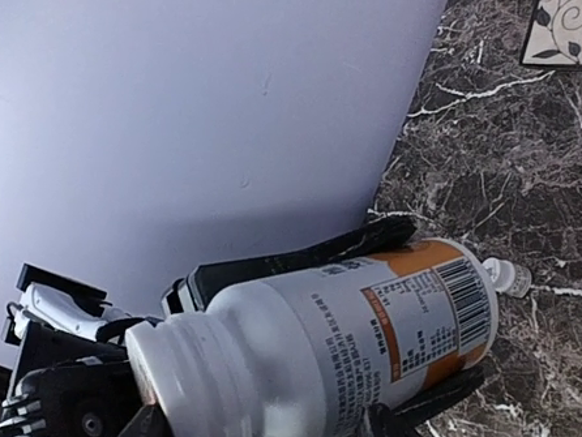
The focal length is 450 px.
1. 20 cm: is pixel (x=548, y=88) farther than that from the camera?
Yes
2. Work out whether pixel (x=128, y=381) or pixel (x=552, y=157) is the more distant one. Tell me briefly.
Pixel (x=552, y=157) is further.
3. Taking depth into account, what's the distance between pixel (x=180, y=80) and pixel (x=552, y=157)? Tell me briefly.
That's roughly 49.9 cm.
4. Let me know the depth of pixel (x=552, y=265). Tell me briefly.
About 36.0 cm.
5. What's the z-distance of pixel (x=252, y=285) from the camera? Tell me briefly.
The depth is 11.0 cm.
